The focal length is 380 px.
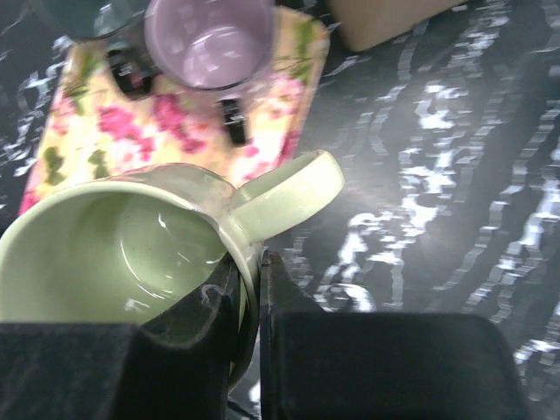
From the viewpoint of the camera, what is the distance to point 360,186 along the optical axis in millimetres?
344

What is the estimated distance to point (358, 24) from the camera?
0.291m

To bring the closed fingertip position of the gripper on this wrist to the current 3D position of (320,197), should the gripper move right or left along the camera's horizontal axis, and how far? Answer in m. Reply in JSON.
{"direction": "right", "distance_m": 0.025}

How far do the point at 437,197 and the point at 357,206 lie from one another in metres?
0.072

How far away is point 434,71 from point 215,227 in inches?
11.98

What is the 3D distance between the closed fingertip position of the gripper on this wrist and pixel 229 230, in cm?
3.2

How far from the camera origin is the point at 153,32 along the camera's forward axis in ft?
0.831

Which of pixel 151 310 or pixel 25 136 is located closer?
pixel 151 310

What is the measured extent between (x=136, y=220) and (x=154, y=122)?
199 mm

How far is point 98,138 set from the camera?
34.3 centimetres

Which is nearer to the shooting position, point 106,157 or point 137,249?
point 137,249

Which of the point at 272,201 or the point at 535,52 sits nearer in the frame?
the point at 272,201

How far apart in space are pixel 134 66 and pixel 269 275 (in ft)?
0.738

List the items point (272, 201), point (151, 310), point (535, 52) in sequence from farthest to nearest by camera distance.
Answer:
point (535, 52) > point (151, 310) > point (272, 201)

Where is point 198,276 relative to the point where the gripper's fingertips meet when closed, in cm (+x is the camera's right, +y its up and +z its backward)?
(-2.7, -1.1, -2.4)

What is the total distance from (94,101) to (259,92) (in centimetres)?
15.2

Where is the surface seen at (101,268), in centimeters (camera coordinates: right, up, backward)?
(-7.7, -2.5, -16.1)

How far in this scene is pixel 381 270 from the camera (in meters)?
0.345

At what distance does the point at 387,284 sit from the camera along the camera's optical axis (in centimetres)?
34.5

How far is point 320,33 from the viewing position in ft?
1.086

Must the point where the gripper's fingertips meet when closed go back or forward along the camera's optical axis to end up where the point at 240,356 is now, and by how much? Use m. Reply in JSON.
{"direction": "back", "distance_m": 0.038}

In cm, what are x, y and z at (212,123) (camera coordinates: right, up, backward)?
(-6.1, 7.7, -34.0)

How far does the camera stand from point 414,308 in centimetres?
34.5

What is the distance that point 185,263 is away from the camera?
17.3 cm

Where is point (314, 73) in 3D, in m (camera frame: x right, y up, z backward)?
(0.031, 0.122, -0.341)

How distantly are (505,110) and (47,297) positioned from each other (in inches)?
14.62

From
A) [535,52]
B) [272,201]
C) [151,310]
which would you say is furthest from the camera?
[535,52]
